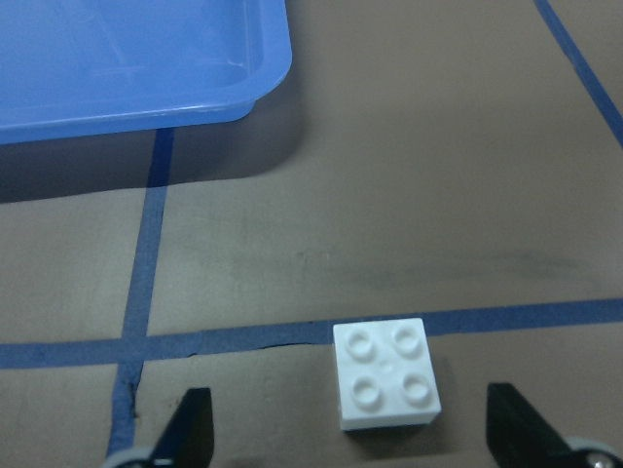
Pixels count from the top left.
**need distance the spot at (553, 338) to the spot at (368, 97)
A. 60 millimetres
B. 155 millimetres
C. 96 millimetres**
B.

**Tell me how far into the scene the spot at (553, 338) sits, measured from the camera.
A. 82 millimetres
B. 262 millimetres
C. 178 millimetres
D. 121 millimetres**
C.

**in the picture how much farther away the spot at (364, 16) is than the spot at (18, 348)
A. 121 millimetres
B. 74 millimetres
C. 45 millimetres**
A.

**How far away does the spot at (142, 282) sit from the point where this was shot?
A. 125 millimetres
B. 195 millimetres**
B.

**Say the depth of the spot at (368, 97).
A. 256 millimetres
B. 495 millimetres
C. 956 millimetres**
A.

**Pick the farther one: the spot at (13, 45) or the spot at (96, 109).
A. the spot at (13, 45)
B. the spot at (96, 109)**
A.

